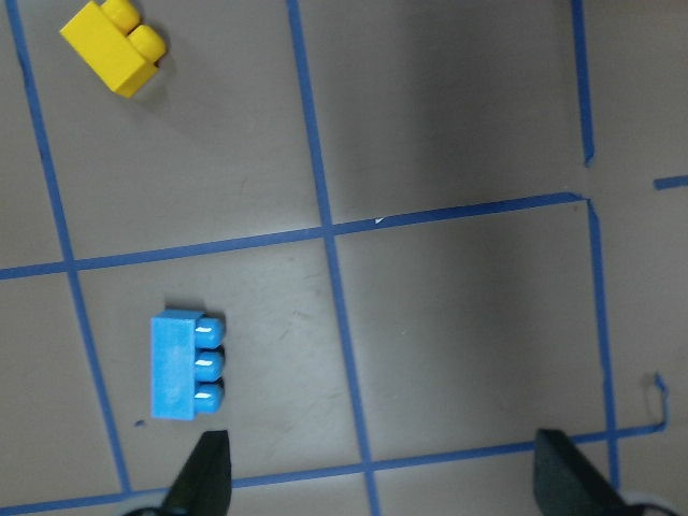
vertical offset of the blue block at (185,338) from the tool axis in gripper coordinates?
down by 1.7 in

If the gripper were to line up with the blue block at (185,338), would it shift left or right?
left

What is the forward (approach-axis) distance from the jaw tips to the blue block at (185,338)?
10.8 in

